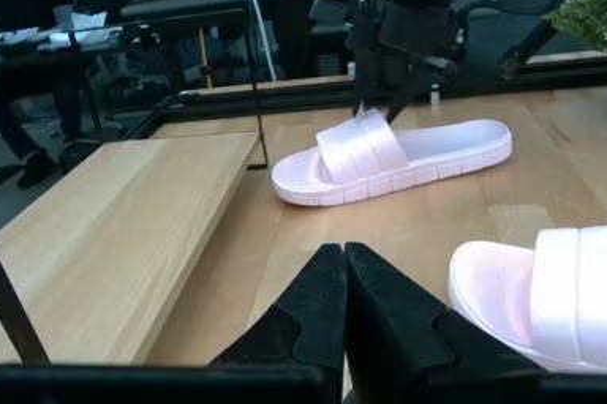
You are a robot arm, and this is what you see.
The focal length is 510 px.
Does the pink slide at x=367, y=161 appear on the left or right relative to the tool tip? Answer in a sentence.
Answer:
The pink slide at x=367, y=161 lies to the gripper's right.
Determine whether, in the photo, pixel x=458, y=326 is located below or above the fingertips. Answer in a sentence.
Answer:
Pixel x=458, y=326 appears below the fingertips in the photo.
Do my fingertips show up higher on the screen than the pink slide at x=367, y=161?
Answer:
No.
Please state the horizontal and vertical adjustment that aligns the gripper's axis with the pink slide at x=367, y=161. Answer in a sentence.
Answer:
To center the pink slide at x=367, y=161 on the tool axis, the gripper moves 0.058 metres right and 0.103 metres down.
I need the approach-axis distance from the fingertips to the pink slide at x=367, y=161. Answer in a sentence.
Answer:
Moving straight along its axis, the tool tip reaches the level of the pink slide at x=367, y=161 after 0.388 metres.
